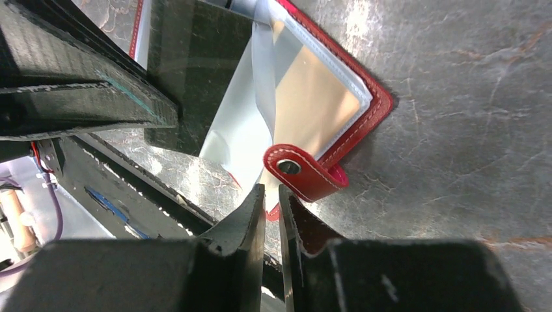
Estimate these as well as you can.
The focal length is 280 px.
Q: Estimate the real-world distance between pixel (34, 149) and pixel (81, 135). Use centimetres. A rough figure will do.
A: 15
Q: Where along the depth axis is pixel (83, 143), counting from the camera (centimetres)? A rough figure will do.
A: 34
Q: How far away from the viewer does pixel (378, 227) sit (centimetres)? A rough figure will do.
A: 14
